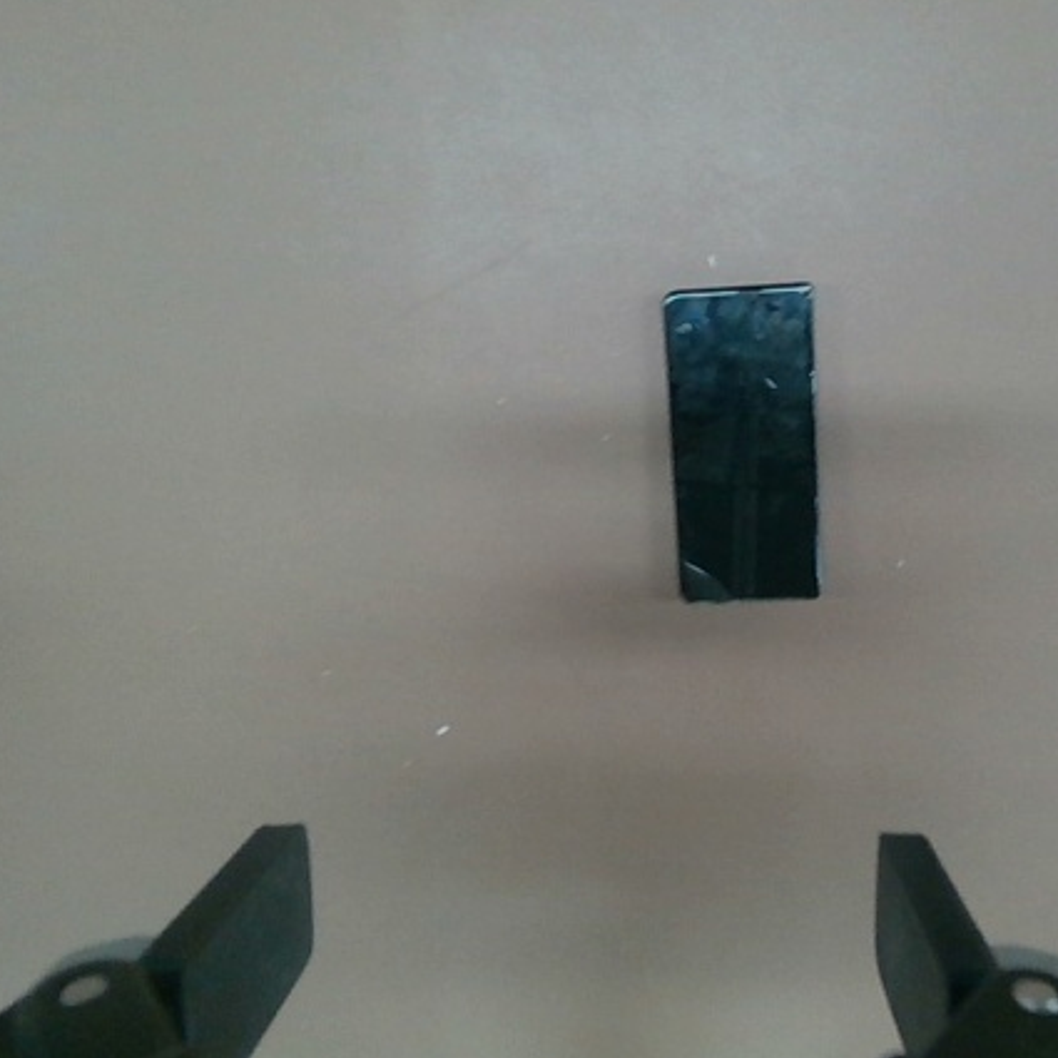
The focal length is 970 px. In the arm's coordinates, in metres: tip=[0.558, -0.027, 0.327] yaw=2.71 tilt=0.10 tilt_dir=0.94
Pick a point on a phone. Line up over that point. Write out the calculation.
Phone: pixel (745, 446)
Going straight down, the gripper lands at: (650, 485)
Error right in the picture ≈ 0.047 m
Error up in the picture ≈ 0.020 m
Picture right, in the arm's axes = (cos(yaw), sin(yaw)) = (cos(2.71), sin(2.71)) = (-0.908, 0.418)
Picture up, in the arm's axes = (-sin(yaw), cos(yaw)) = (-0.418, -0.908)
Move = error right × picture right + error up × picture up = 0.047 × (-0.908, 0.418) + 0.020 × (-0.418, -0.908) = (-0.051, 0.001) m
Goal = tip + move = (0.558, -0.027) + (-0.051, 0.001) = (0.507, -0.026) m
Length of the move = √((-0.051)² + 0.001²) = 0.051 m
Lined up to begin with (within 0.02 m)? 0.051 ≥ 0.02, so no
